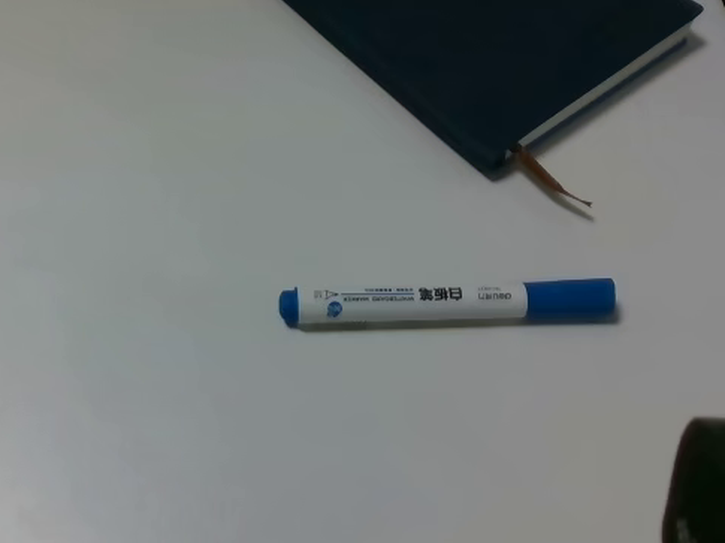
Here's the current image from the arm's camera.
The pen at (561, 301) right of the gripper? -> yes
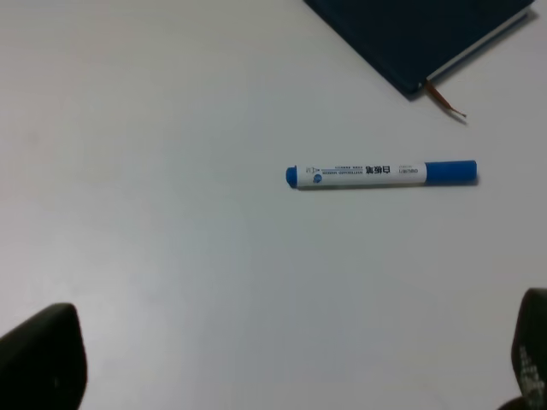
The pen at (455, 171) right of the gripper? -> yes
